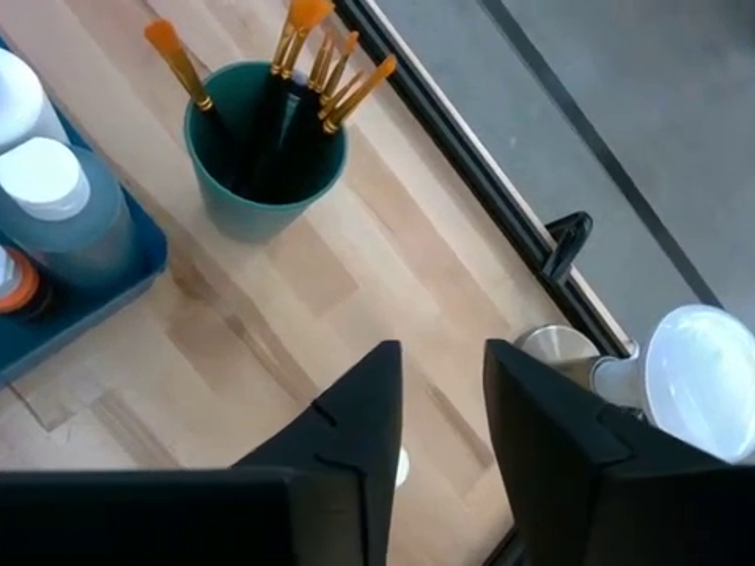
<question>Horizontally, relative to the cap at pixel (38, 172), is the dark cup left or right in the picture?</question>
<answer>right</answer>
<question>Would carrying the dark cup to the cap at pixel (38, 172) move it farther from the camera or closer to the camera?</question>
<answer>closer</answer>
